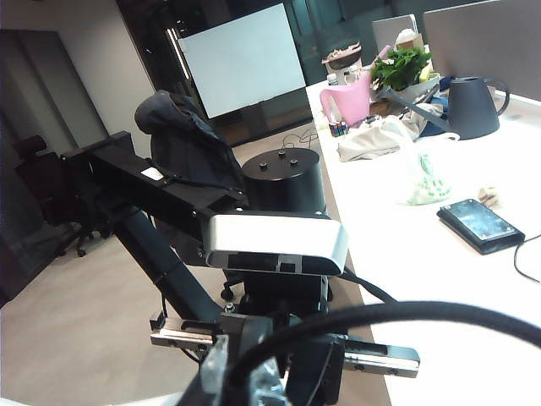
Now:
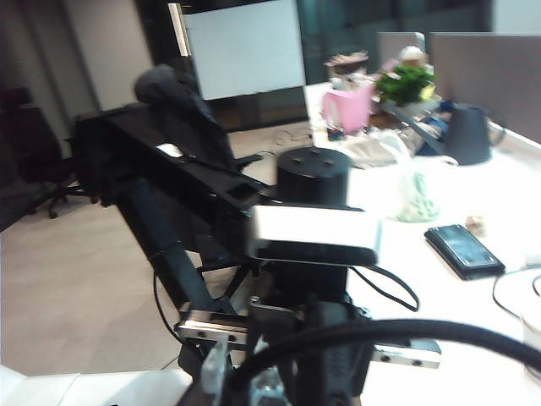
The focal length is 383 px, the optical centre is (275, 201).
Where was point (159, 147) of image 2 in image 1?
[143, 172]
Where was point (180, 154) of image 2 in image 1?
[161, 176]
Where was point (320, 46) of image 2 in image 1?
[316, 45]
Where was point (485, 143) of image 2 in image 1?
[490, 112]
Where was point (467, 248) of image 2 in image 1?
[482, 221]
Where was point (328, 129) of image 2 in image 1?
[330, 126]
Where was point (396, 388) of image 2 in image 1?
[422, 377]
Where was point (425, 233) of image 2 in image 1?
[438, 213]
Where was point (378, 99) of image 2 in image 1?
[376, 87]
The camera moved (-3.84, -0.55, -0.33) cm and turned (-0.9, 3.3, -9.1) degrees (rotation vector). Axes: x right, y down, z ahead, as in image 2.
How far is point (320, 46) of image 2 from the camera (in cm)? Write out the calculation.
In image 1: (316, 45)
Lens distortion: small
With the camera's turn undone = (316, 45) rotated by (0.9, -3.3, 9.1) degrees = (319, 46)
Disparity in x = 319 - 320 = -1 px, too small to triangulate
Depth ≈ 456.2 cm
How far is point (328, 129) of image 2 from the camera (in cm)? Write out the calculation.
In image 1: (330, 126)
Lens distortion: small
With the camera's turn undone = (330, 126) rotated by (0.9, -3.3, 9.1) degrees = (319, 128)
Disparity in x = 319 - 328 = -9 px, too small to triangulate
Depth ≈ 178.7 cm
